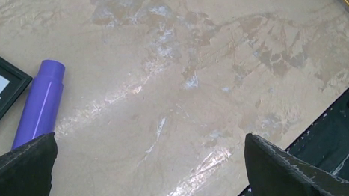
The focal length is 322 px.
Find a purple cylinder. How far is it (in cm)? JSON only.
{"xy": [41, 102], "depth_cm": 30.5}
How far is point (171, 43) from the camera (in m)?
0.41
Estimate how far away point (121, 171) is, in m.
0.34
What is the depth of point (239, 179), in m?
0.38
